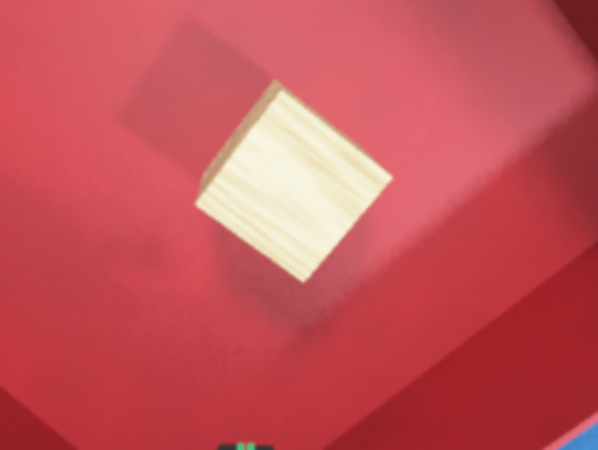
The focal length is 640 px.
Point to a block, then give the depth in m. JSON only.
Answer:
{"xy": [290, 181], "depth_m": 0.165}

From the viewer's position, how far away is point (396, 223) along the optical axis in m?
0.21

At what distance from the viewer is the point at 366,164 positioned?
0.17 meters

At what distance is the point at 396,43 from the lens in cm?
19.3

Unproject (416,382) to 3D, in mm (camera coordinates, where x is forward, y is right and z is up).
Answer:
(225, 40, -55)

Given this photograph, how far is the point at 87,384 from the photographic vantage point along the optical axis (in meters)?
0.22

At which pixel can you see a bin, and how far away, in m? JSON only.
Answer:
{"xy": [50, 90], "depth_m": 0.187}

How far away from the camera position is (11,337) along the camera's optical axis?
209 millimetres

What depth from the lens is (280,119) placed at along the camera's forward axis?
0.525ft

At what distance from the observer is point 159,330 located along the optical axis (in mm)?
213

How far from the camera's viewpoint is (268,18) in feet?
0.61
